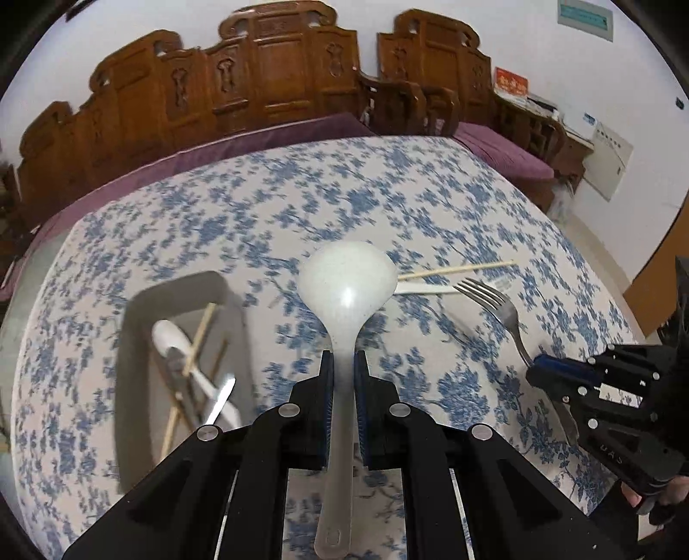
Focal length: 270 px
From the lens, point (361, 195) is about 39.7 cm away.
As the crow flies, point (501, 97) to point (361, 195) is 138.7 cm.
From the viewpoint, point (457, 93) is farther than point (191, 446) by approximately 96.4 cm.
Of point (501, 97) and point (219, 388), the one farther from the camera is point (501, 97).
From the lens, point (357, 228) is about 34.6 cm away.
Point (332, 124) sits 93.2 cm from the camera.
